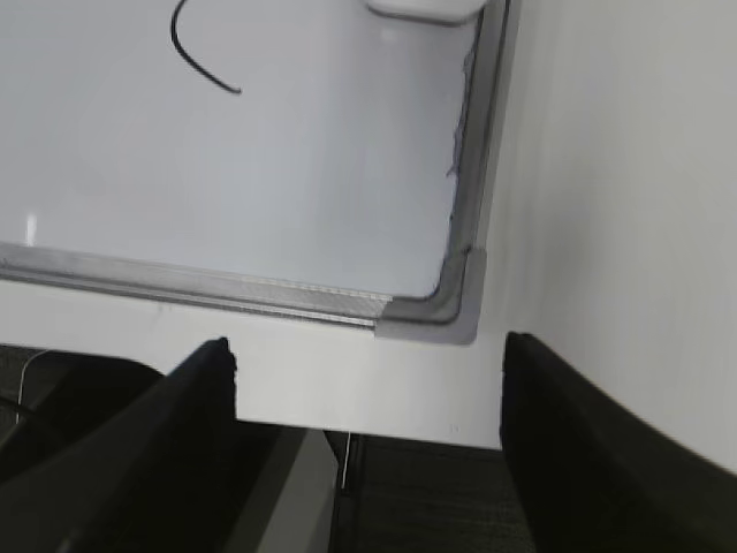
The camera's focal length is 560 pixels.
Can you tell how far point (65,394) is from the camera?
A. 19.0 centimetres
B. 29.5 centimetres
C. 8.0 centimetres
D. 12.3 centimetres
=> B.
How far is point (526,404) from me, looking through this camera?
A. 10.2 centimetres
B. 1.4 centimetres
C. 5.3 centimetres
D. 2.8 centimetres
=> A.
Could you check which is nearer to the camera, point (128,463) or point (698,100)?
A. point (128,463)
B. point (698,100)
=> A.
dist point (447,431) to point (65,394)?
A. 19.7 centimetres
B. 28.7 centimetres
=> A.
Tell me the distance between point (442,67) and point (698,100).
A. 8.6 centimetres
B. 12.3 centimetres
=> B.
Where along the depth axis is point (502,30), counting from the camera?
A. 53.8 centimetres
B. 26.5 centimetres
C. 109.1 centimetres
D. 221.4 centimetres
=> B.
